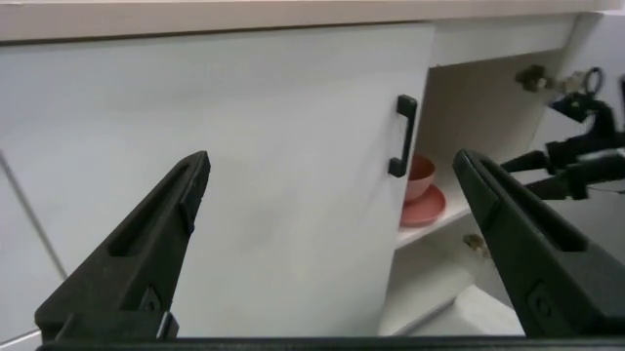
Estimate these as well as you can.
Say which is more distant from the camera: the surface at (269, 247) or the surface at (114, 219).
the surface at (269, 247)
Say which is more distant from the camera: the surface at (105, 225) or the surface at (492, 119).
the surface at (492, 119)
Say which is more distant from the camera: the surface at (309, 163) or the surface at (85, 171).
the surface at (309, 163)
